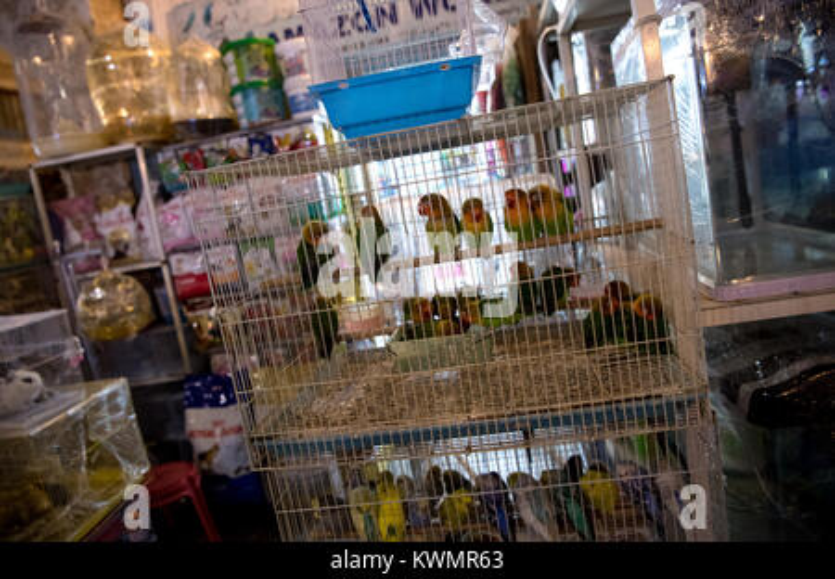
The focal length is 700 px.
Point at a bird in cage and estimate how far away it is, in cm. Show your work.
Location: (576, 498)
Opposite edges: (568, 459), (585, 539)
Size in pixels = sqrt((585 - 568)**2 + (539 - 459)**2) = 82 px
Physical size ~ 14.8 cm
Depth = focal length * physical size / size in pixels = 700 * 14.8 / 82 = 126.3 cm
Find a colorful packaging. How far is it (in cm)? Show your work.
Location: (216, 425)
Opposite edges: (201, 375), (229, 476)
Size in pixels = sqrt((229 - 201)**2 + (476 - 375)**2) = 105 px
Physical size ~ 29.6 cm
Depth = focal length * physical size / size in pixels = 700 * 29.6 / 105 = 197.3 cm
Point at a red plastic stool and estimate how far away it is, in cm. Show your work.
Location: (180, 488)
Opposite edges: (154, 466), (219, 539)
Size in pixels = sqrt((219 - 154)**2 + (539 - 466)**2) = 98 px
Physical size ~ 25.3 cm
Depth = focal length * physical size / size in pixels = 700 * 25.3 / 98 = 180.7 cm
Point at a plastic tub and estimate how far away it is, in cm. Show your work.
Location: (401, 97)
Opposite edges: (327, 110), (477, 80)
Size in pixels = sqrt((477 - 327)**2 + (110 - 80)**2) = 153 px
Physical size ~ 24.8 cm
Depth = focal length * physical size / size in pixels = 700 * 24.8 / 153 = 113.5 cm
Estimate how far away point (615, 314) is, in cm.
118.5
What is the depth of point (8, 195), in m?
2.05
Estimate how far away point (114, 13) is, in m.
2.18
